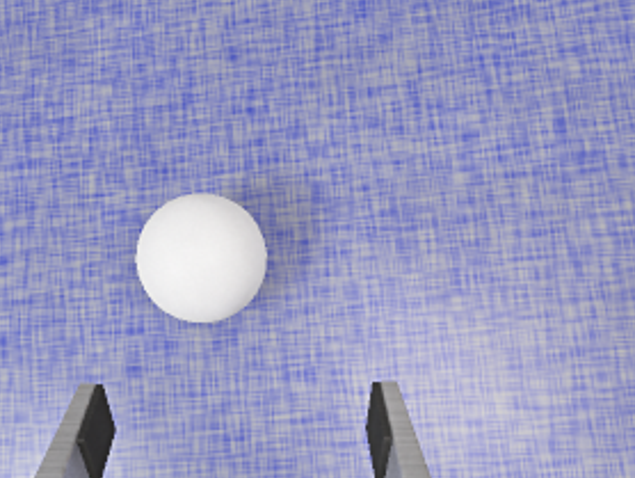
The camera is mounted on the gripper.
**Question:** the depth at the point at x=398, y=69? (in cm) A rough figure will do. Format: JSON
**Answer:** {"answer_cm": 35}

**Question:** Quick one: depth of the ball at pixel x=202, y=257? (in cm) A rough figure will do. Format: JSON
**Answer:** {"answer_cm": 25}

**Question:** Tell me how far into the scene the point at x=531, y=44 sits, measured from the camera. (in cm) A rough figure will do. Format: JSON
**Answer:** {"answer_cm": 36}

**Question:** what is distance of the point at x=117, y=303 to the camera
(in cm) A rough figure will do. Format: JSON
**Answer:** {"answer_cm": 32}

